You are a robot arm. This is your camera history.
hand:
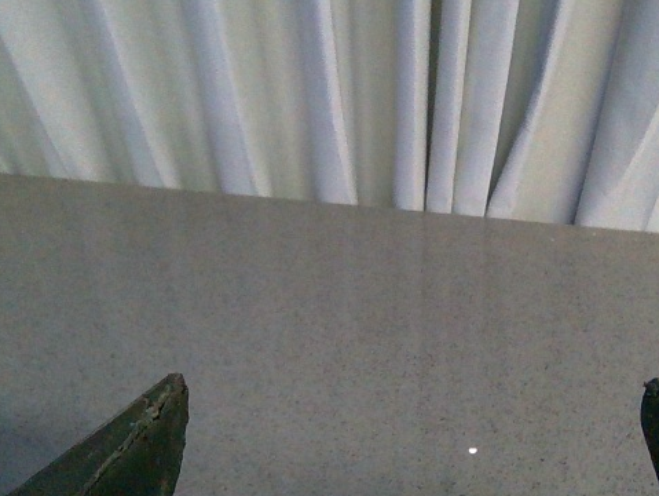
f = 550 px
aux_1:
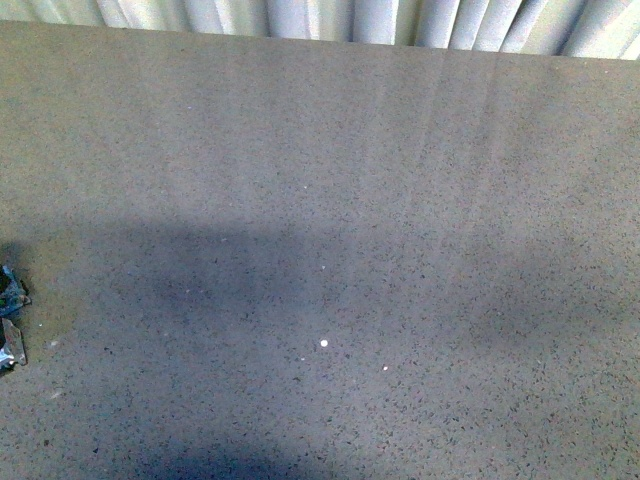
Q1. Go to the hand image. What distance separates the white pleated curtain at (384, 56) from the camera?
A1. Around 0.61 m

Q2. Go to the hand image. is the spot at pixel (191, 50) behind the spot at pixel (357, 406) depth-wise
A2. Yes

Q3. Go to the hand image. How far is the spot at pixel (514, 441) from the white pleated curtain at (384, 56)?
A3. Around 0.43 m

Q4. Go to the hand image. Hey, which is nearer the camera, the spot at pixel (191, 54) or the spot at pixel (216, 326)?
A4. The spot at pixel (216, 326)

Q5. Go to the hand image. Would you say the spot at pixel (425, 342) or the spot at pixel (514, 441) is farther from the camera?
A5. The spot at pixel (425, 342)

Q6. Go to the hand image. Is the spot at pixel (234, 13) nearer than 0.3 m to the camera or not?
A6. No

